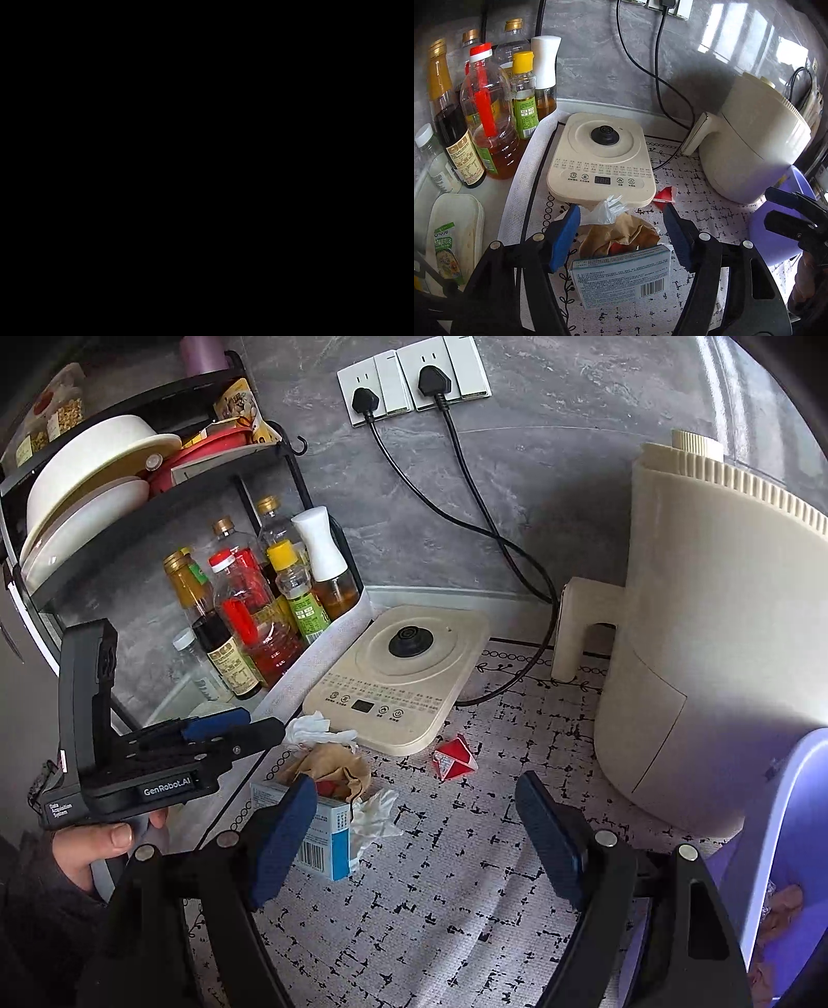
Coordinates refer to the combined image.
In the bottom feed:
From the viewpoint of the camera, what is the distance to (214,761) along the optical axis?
0.462 feet

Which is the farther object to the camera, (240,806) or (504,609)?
(504,609)

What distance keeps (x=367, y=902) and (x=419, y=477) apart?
0.440m

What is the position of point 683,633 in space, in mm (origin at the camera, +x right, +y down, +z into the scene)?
(132, -28, 113)

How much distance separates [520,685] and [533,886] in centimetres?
21.3

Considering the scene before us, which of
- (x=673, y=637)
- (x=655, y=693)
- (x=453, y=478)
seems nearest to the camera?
(x=673, y=637)

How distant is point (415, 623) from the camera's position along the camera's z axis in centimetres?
42.3

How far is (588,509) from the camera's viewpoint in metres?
0.255

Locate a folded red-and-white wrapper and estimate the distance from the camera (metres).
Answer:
(454, 759), 0.290 metres

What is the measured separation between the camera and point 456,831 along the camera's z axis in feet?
0.803

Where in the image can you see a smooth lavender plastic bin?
(775, 832)

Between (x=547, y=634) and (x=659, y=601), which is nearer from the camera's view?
(x=659, y=601)

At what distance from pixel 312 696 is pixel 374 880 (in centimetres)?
22.3

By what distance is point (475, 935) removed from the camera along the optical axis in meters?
0.178

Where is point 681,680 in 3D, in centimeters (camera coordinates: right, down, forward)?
(14.0, -0.5, 12.3)

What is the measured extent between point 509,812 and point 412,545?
1.139ft

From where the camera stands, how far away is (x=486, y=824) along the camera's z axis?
0.795 feet

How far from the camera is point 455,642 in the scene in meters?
0.374

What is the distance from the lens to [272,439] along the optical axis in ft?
1.023
